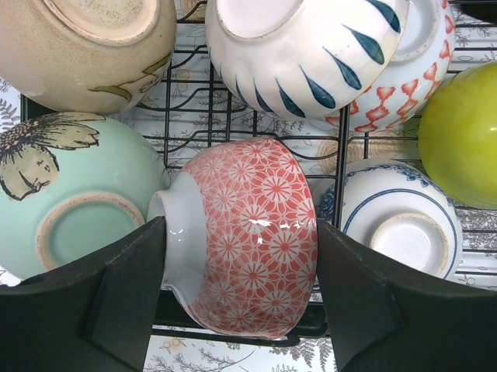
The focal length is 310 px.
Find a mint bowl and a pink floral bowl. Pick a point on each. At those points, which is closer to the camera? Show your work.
Mint bowl: at (70, 201), depth ≈ 15.0 cm
Pink floral bowl: at (248, 233), depth ≈ 12.6 cm
Depths: 12.6 < 15.0
Answer: pink floral bowl
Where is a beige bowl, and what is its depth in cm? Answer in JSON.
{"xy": [85, 46], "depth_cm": 15.0}
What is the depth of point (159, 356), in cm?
28.6
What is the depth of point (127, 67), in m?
0.167
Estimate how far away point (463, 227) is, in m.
0.262
